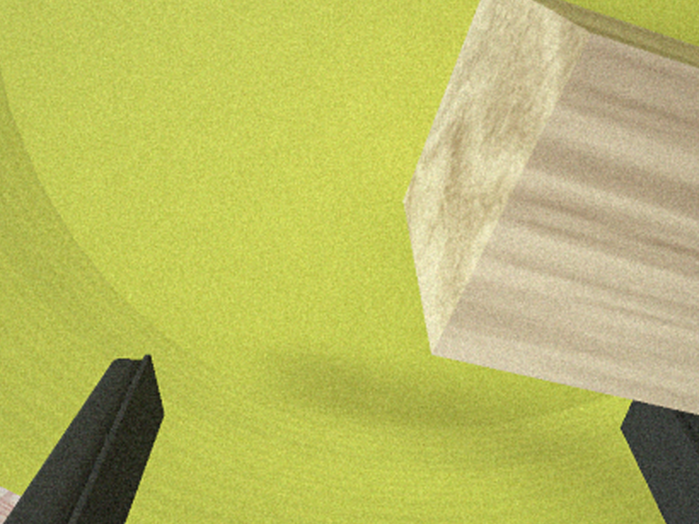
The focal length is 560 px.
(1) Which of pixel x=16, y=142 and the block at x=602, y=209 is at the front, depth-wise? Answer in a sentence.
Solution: The nearer one is the block at x=602, y=209.
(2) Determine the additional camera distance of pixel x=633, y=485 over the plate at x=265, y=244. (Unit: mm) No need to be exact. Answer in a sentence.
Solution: I'd say 29 millimetres.
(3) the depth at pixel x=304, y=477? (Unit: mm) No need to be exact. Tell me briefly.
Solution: Approximately 135 millimetres.
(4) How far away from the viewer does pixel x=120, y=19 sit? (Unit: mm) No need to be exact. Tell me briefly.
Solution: 84 millimetres.
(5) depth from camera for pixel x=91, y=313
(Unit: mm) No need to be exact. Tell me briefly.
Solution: 112 millimetres or so.
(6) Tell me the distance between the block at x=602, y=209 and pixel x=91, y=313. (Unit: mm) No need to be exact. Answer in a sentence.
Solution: The distance is about 96 millimetres.
